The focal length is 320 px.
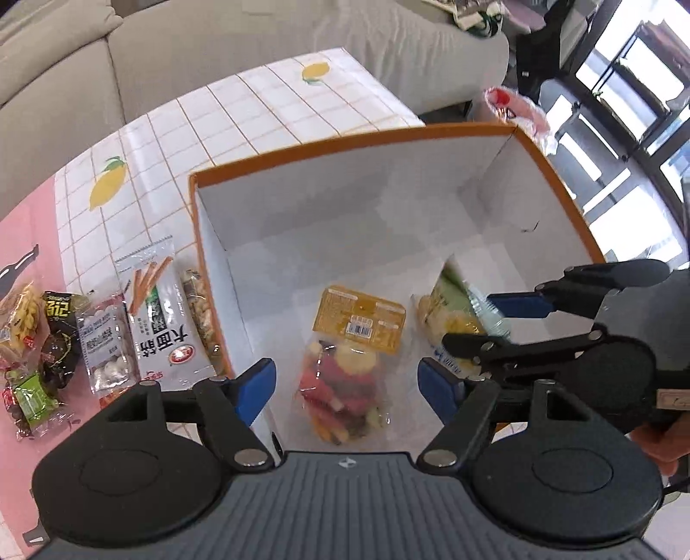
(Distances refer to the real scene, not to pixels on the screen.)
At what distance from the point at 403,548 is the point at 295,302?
247mm

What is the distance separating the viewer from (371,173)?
0.254m

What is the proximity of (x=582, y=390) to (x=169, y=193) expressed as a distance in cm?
37.8

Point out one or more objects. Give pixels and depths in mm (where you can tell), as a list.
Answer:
- dark packet (59, 328)
- nut bag (199, 313): 241 mm
- breadstick packet (167, 318): 226 mm
- orange-rimmed box (345, 143): 210 mm

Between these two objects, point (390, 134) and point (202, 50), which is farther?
point (202, 50)

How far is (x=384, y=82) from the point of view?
584 millimetres

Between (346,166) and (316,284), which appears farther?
(316,284)

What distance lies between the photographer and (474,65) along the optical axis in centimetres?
66.4

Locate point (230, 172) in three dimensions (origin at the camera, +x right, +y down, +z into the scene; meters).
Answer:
(-0.076, -0.076, 0.191)

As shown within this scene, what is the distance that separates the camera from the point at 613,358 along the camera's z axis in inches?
3.90

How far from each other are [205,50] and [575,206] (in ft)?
1.909

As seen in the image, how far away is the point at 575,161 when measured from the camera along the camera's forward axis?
1416mm

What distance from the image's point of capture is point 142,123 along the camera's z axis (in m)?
0.335

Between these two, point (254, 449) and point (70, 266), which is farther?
point (70, 266)

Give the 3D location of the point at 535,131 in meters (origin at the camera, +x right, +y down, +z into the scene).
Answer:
(0.525, -0.436, 0.706)

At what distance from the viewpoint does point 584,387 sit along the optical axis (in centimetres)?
9.6

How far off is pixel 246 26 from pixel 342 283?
53.4 centimetres

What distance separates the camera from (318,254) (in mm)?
294
